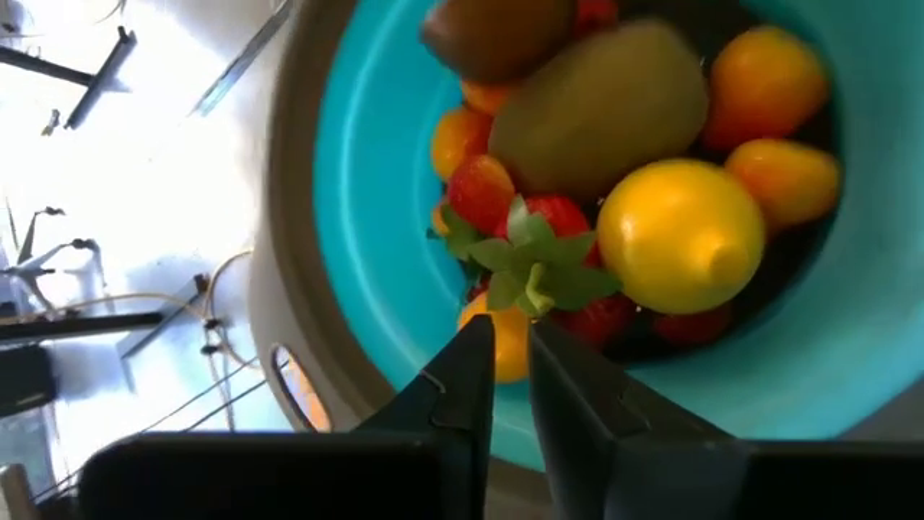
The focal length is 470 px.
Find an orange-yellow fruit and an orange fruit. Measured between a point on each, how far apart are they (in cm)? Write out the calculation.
Orange-yellow fruit: pixel (787, 172), depth ~ 12.9 cm
Orange fruit: pixel (768, 78), depth ~ 13.1 cm
Gap in the image plane ~ 2.7 cm
Depth gap = 13.1 - 12.9 = 0.2 cm
Total distance = sqrt(gap in the image plane**2 + depth gap**2) = sqrt(2.7**2 + 0.2**2) = 2.7 cm
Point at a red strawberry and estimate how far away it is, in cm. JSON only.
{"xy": [690, 330], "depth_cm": 14.4}
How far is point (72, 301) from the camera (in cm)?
255.8
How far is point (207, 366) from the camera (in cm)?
191.6
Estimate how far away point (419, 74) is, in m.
0.176
